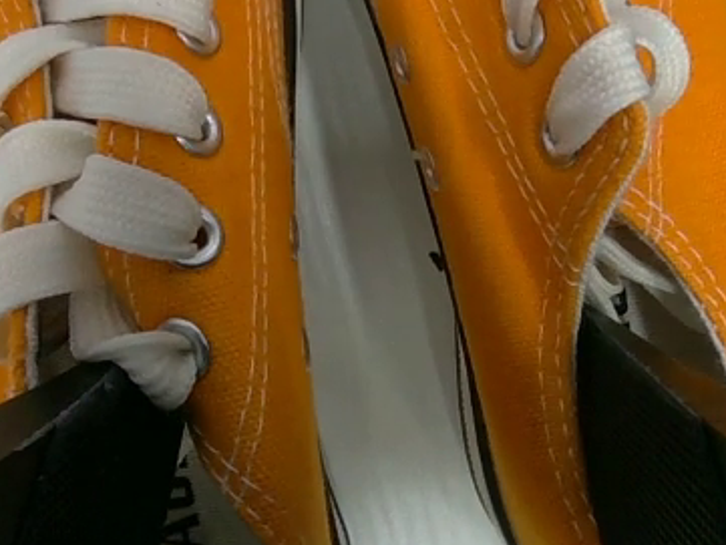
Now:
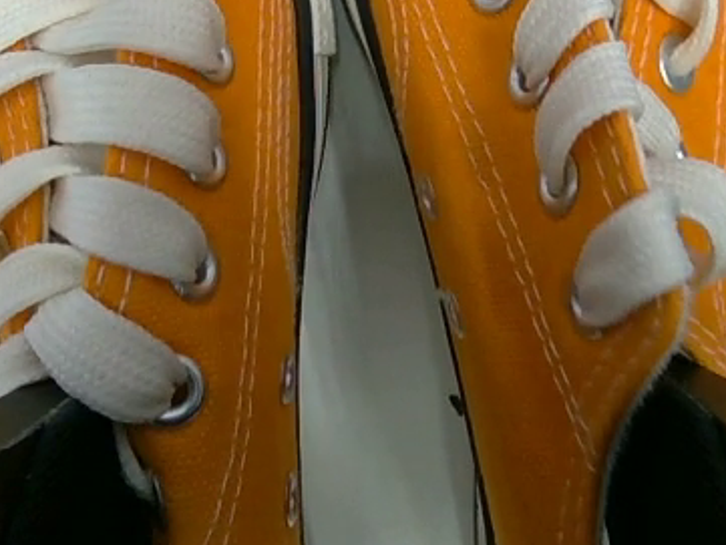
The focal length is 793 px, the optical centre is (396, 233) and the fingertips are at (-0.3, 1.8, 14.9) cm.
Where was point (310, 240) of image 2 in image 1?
[297, 114]
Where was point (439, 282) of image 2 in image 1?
[414, 143]
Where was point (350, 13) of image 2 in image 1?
out of view
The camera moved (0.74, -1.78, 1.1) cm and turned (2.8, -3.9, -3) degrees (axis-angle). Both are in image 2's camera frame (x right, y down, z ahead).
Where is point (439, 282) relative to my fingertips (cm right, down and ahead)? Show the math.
Match in image 1: (414, 143)
Lens distortion: small
Corrected for the turn = (414, 143) rotated by (-2.8, 3.9, 3) degrees = (472, 184)
Shift in y = 184 - 282 = -98 px
Pixels from centre = 184 - 233 = -49 px
Depth = (focal length · move down - pixels from centre · move ahead) / shift = (793 · (-1.78) - (-49) · 1.1) / (-98) = (-1411.54 - (-53.9)) / (-98) = -1357.64 / (-98) = 13.9 cm
Right of the camera = (x - centre x) · depth / focal length = (439 - 396) · 13.9 / 793 = 0.8 cm
Down from the camera = (y - centre y) · depth / focal length = (282 - 233) · 13.9 / 793 = 0.9 cm
From the fingertips = (right, down, depth) - fingertips = (0.8, 0.9, 13.9) - (-0.3, 1.8, 14.9) = (1.1, -0.9, -1.0) cm
Between the fingers? maybe
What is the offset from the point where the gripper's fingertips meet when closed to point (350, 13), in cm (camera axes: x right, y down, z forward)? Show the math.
Match in image 1: out of view, so can't triangulate
Depth by eye ≈ 15.5 cm
Right of the camera = (x - centre x) · depth / focal length = (350 - 396) · 15.5 / 793 = -0.9 cm
Down from the camera = (y - centre y) · depth / focal length = (13 - 233) · 15.5 / 793 = -4.3 cm
From the fingertips = (right, down, depth) - fingertips = (-0.9, -4.3, 15.5) - (-0.3, 1.8, 14.9) = (-0.6, -6.1, 0.6) cm
Between the fingers? no
